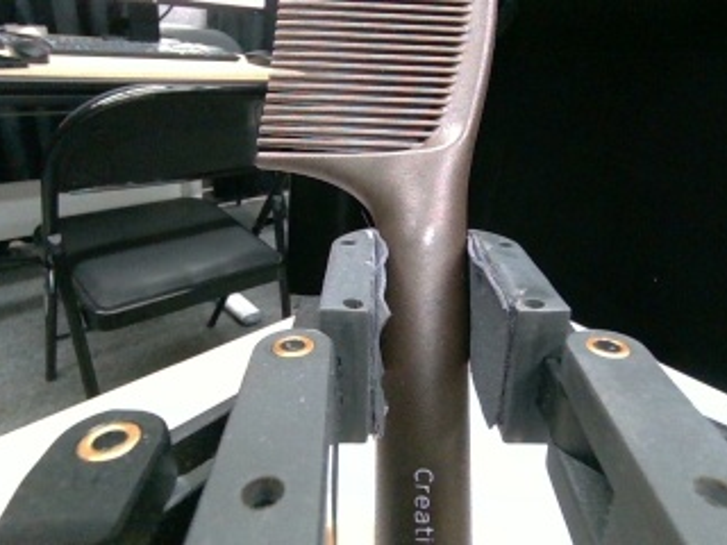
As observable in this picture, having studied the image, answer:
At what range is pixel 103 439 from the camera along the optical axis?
0.204 feet

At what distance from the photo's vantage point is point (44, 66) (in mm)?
917

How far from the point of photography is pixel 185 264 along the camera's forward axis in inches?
38.09

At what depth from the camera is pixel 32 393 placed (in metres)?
1.219

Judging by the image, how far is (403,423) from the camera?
98 mm

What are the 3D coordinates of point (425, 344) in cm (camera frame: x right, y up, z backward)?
(1.3, -1.4, -9.9)

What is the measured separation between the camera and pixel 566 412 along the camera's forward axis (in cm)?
7.2

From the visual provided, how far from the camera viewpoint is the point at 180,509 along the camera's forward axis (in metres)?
0.064

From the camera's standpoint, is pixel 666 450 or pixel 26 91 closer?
pixel 666 450

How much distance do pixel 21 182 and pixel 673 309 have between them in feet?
5.221

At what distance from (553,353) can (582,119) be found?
2.800 ft

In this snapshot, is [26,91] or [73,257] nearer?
[26,91]

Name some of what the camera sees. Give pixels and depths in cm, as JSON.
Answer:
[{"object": "dark brown comb", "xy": [430, 194], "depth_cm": 10.2}]

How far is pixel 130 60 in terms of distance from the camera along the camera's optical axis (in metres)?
1.135

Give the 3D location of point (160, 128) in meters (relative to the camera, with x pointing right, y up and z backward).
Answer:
(-0.305, 0.218, -0.757)

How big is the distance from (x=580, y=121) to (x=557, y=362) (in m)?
0.855

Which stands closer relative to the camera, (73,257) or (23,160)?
(73,257)

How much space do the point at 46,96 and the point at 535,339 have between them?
3.103ft
